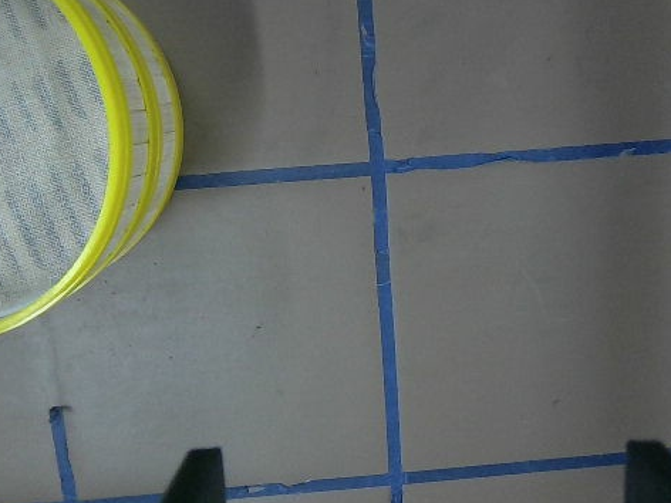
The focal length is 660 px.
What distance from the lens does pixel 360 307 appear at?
48.3cm

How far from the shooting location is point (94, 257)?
1.163 feet

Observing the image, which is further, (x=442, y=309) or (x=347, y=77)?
(x=442, y=309)

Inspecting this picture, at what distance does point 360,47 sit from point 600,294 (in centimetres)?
24.9

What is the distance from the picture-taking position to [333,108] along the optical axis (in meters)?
0.452

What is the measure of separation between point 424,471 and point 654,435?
180mm

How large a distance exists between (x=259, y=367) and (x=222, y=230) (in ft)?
0.344

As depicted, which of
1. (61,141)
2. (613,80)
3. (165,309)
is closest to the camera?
(61,141)

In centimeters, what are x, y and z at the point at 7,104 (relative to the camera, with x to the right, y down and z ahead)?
(-17.9, -8.1, 36.9)

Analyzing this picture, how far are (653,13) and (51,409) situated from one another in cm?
51.2

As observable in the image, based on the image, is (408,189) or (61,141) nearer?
(61,141)

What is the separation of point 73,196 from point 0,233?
0.047 m

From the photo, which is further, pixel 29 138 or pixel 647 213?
pixel 647 213

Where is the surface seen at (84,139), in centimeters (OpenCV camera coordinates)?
(-13.9, -6.2, 37.2)

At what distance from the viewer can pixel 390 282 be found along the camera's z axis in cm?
47.8

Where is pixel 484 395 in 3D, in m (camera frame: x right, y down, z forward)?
(0.112, 0.108, 0.497)

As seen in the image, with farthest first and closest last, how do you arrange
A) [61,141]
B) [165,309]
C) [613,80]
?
1. [165,309]
2. [613,80]
3. [61,141]

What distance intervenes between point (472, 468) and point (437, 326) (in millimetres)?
118

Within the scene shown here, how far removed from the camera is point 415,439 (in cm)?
50.5

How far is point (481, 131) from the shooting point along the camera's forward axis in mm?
454

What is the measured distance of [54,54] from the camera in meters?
0.362

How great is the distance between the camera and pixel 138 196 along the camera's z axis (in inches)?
14.89

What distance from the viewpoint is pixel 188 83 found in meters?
0.450
